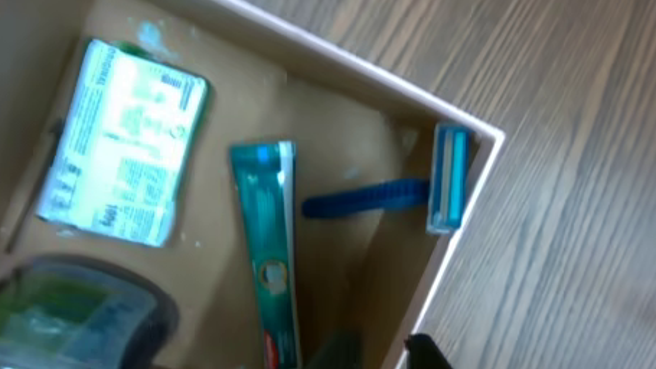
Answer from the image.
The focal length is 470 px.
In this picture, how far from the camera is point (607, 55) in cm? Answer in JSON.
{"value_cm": 27.7}
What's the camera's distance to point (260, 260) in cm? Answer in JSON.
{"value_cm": 25.2}
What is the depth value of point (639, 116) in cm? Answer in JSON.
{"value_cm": 28.4}
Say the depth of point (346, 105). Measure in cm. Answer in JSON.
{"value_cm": 26.6}
